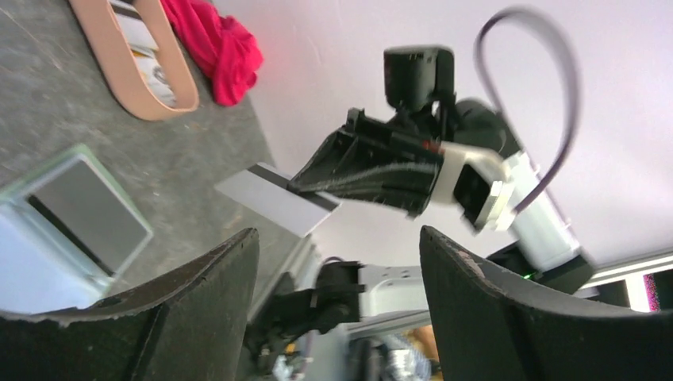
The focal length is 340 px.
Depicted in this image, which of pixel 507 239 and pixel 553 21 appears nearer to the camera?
pixel 553 21

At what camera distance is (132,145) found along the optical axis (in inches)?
14.29

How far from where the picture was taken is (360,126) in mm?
314

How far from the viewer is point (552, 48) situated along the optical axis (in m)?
0.67

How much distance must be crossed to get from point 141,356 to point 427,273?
9.9cm

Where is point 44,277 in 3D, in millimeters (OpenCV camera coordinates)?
(-205, 59, 234)

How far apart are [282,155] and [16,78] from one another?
1.758 feet

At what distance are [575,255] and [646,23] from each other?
1.753ft

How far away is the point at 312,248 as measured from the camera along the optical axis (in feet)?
2.69

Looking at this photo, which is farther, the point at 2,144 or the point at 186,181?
the point at 186,181

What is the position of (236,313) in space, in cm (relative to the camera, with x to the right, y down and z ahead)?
(-3.6, 4.1, 11.5)

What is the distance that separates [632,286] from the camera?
0.86 meters

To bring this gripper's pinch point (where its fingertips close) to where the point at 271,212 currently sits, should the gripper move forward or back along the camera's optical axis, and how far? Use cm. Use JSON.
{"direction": "forward", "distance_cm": 9.7}

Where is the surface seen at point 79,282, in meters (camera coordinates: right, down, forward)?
(-0.197, 0.069, 0.255)

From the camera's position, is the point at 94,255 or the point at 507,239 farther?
the point at 507,239

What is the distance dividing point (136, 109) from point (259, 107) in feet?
1.38

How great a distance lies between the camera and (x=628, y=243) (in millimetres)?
754

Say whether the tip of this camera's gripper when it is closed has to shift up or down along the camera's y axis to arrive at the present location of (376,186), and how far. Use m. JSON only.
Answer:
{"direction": "up", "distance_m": 0.023}

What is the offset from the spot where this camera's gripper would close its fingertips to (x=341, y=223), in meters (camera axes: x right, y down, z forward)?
(0.001, 0.058, 0.675)

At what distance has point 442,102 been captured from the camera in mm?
362

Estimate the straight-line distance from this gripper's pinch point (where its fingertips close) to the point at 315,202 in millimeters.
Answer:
111

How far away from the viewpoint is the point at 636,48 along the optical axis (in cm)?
65.5

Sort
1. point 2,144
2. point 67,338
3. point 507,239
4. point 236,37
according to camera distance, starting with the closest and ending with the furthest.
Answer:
point 67,338 → point 2,144 → point 236,37 → point 507,239

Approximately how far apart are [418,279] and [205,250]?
0.956 feet

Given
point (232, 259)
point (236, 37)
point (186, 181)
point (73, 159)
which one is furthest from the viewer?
point (236, 37)

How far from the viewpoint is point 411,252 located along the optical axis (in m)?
0.82

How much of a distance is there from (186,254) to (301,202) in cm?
21.0
